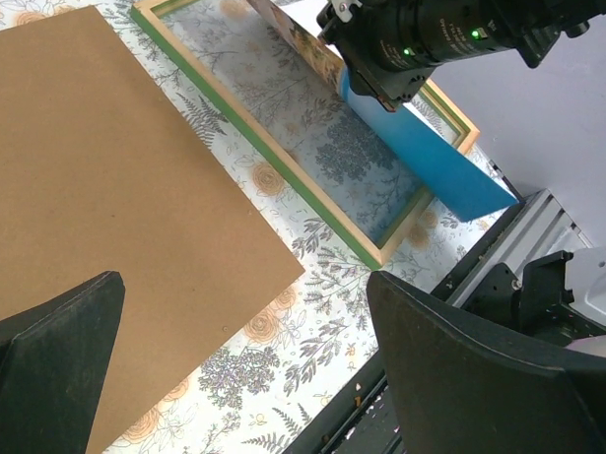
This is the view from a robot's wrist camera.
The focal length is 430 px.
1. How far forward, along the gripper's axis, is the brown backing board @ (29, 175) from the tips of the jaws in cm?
Around 21.4 centimeters to go.
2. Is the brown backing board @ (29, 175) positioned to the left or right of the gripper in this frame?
Easy: left.
